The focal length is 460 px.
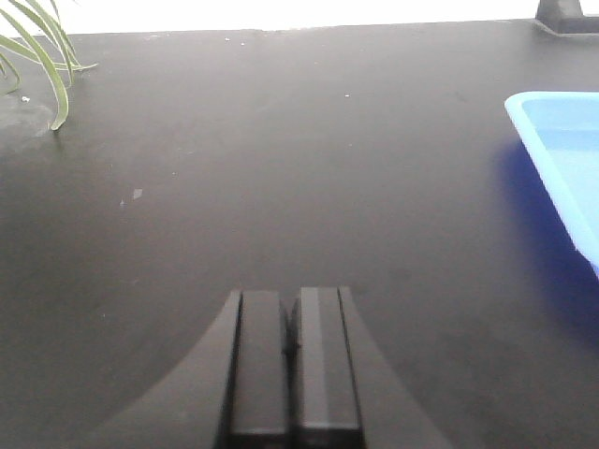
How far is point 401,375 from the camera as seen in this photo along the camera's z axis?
0.799ft

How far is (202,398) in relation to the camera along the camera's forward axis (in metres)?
0.07

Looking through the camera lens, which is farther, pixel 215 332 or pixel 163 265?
pixel 163 265

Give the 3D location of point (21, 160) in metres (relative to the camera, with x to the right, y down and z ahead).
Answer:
(-0.263, -0.043, 0.453)

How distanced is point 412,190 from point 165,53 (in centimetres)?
47.4

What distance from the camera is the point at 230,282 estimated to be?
1.006 feet

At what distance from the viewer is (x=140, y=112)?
530 mm

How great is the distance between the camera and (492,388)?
0.24 meters

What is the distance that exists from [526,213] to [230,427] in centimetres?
33.3

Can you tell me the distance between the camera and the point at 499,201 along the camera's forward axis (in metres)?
0.36

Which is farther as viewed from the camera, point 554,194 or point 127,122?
point 127,122

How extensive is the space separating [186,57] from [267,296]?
2.070 feet

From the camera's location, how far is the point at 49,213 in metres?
0.38

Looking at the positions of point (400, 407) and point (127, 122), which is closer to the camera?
point (400, 407)

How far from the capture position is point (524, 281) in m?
0.29

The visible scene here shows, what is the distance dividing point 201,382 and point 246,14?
78.3 centimetres

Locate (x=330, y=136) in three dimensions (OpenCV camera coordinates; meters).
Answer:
(0.041, -0.069, 0.464)

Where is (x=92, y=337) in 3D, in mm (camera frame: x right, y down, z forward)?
(-118, 79, 276)

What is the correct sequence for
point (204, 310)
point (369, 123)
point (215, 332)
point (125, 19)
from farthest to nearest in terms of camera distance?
point (125, 19)
point (369, 123)
point (204, 310)
point (215, 332)

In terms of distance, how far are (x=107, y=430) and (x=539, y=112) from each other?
0.48 m

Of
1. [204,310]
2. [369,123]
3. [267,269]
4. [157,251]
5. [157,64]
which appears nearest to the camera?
[204,310]

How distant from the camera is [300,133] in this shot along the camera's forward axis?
1.546 feet

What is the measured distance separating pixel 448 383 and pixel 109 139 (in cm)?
39.3
